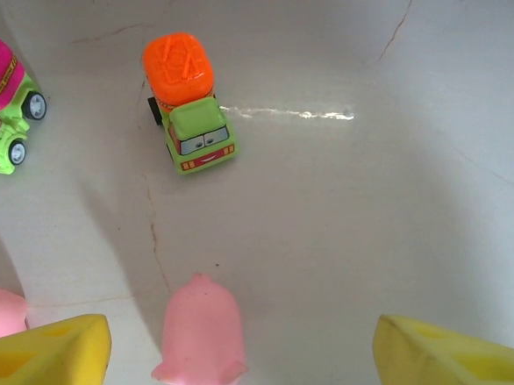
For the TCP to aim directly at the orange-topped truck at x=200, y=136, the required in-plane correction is 1.7 centimetres to the left and 3.7 centimetres up.
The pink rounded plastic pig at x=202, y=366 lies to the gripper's left.
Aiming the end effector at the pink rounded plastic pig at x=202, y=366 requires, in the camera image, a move down.
